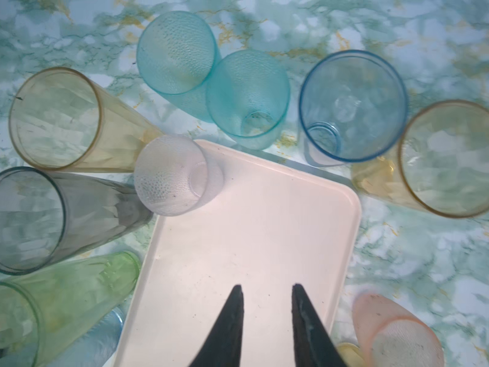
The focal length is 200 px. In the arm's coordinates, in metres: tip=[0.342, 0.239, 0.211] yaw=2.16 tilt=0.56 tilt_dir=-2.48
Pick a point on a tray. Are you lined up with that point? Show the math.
Tray: at (270, 237)
Where the gripper would land: (271, 230)
Error right in the picture ≈ -0.002 m
Error up in the picture ≈ -0.010 m
Picture right, in the arm's axes = (cos(yaw), sin(yaw)) = (cos(2.16), sin(2.16)) = (-0.556, 0.831)
Picture up, in the arm's axes = (-sin(yaw), cos(yaw)) = (-0.831, -0.556)
Move = error right * picture right + error up * picture up = -0.002 * (-0.556, 0.831) + (-0.010) * (-0.831, -0.556) = (0.009, 0.004) m
Target = tip + move = (0.342, 0.239) + (0.009, 0.004) = (0.351, 0.243) m
Distance to move = sqrt(0.009^2 + 0.004^2) = 0.010 m
Lined up (within 0.02 m)? 0.010 < 0.02, so yes
